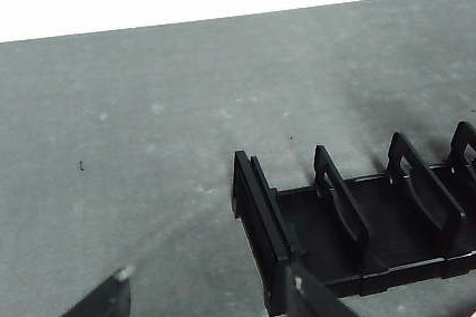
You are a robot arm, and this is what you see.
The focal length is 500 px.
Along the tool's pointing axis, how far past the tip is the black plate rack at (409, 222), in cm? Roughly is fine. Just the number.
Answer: 31
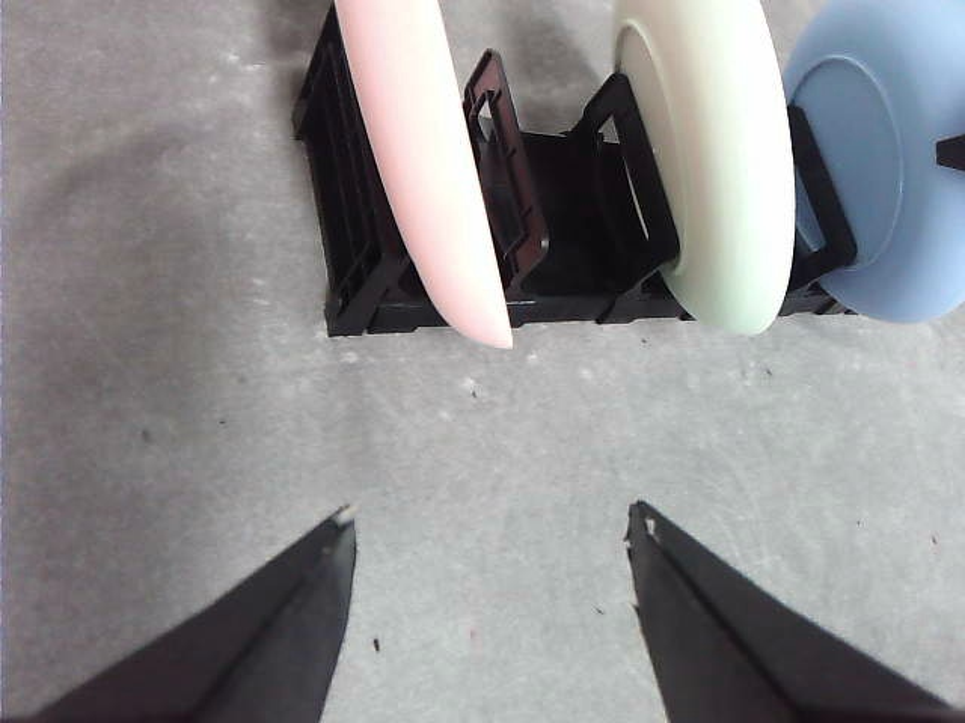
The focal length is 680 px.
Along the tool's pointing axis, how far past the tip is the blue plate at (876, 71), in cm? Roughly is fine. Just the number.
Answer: 27
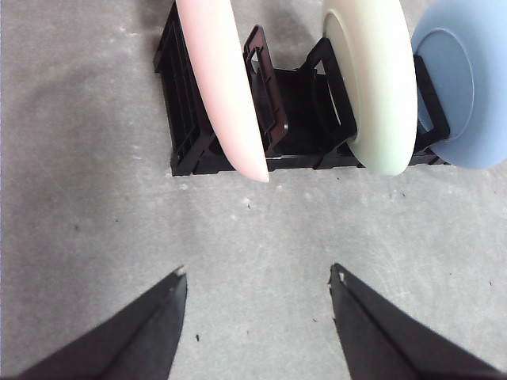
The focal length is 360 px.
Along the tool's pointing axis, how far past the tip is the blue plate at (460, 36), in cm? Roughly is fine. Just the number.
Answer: 27
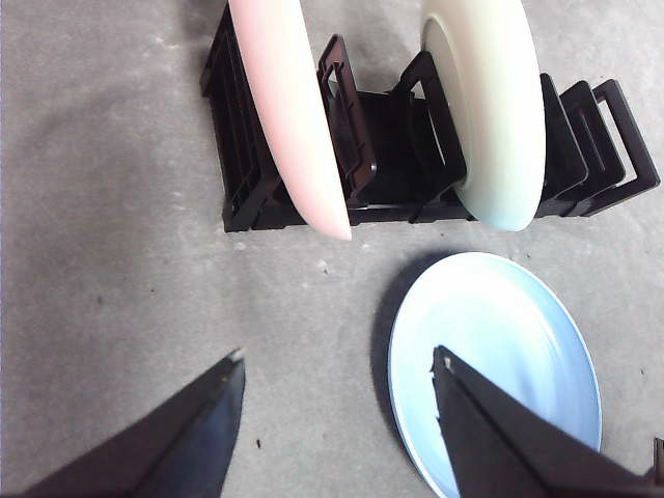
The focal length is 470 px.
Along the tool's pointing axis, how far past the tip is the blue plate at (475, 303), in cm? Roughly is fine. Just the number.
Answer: 25
